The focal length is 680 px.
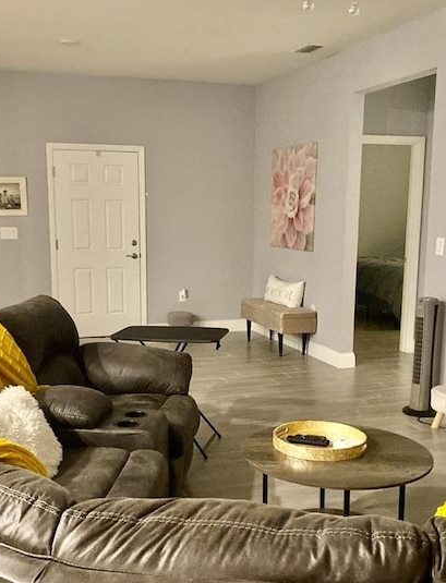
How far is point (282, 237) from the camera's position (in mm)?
7211

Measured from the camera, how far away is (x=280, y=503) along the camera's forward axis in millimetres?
3243

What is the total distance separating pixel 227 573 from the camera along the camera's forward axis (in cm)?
108

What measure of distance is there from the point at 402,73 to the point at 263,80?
2.50 m

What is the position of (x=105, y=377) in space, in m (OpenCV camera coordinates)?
(-0.65, 0.48, 3.71)

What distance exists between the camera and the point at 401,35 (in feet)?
17.1

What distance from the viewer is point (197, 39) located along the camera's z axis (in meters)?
5.57

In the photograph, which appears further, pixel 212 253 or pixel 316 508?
pixel 212 253

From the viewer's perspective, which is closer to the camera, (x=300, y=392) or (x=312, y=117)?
(x=300, y=392)

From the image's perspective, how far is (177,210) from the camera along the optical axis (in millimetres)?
7589

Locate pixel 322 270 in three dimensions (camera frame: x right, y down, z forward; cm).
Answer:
(94, -19, 647)

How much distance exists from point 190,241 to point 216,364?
1.96 metres

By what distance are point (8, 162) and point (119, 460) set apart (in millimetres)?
5092

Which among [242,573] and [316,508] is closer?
[242,573]

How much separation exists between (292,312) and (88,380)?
3.19m

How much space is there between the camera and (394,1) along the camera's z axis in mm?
4549

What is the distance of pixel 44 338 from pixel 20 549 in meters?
2.44

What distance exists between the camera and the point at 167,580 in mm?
1076

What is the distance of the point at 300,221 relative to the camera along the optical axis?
6.82 metres

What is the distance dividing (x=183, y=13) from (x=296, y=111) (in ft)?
7.75

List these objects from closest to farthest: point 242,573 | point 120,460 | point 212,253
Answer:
point 242,573 < point 120,460 < point 212,253

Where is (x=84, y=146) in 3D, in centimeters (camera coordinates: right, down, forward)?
(-146, -152, 719)

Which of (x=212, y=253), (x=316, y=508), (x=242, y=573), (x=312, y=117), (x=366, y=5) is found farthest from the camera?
(x=212, y=253)
